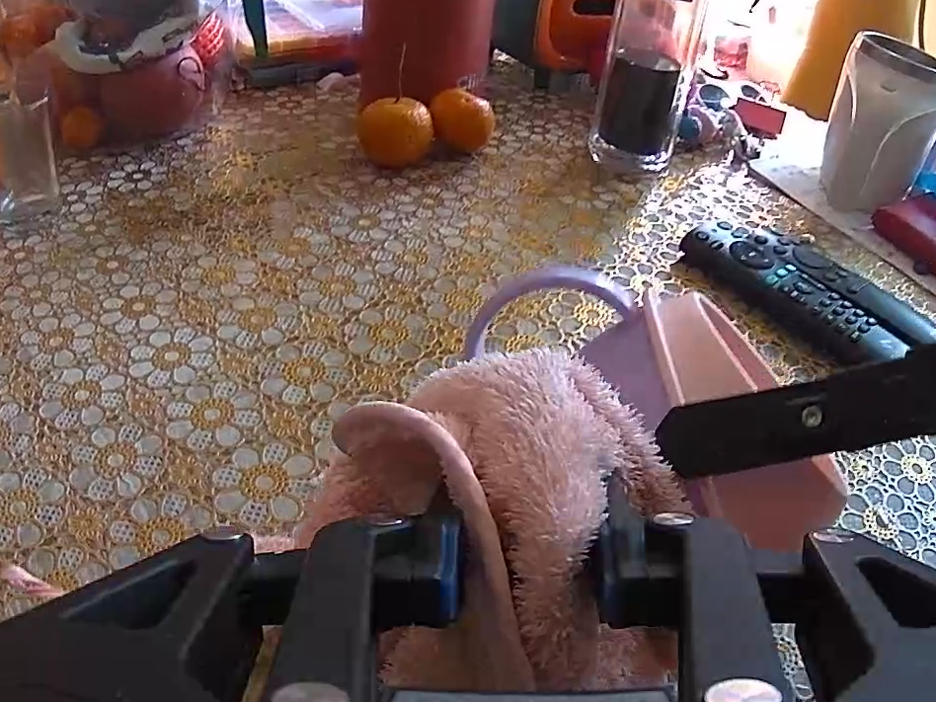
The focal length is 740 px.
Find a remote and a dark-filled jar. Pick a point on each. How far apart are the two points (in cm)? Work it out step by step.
Remote: pixel (803, 291), depth: about 41.4 cm
Dark-filled jar: pixel (650, 54), depth: about 49.3 cm
Gap across the image: about 18.4 cm
Depth gap = 49.3 - 41.4 = 7.9 cm
Total distance = sqrt(gap across the image^2 + depth gap^2) = sqrt(18.4^2 + 7.9^2) = 20.0 cm
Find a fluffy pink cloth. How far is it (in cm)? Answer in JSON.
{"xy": [526, 429], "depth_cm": 12.9}
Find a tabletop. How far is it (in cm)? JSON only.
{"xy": [161, 341], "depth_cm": 32.8}
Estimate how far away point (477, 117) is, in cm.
50.5
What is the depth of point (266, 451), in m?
0.289
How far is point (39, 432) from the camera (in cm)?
27.0
